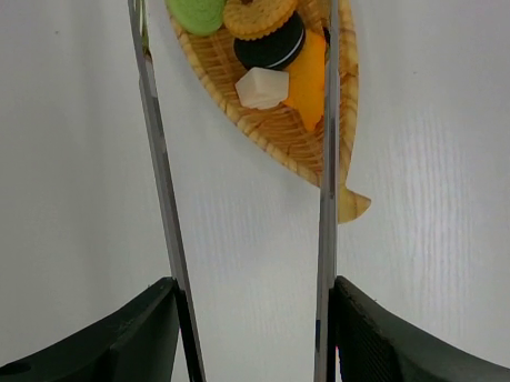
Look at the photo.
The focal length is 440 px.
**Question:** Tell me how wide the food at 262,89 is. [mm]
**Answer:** About 33 millimetres across.

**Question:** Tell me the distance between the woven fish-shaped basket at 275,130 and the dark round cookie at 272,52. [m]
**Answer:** The distance is about 0.048 metres.

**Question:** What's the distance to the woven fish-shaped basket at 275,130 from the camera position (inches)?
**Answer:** Roughly 11.2 inches.

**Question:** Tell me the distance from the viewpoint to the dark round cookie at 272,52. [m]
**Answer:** 0.268 metres or so.

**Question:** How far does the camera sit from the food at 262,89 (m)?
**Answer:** Approximately 0.266 metres.

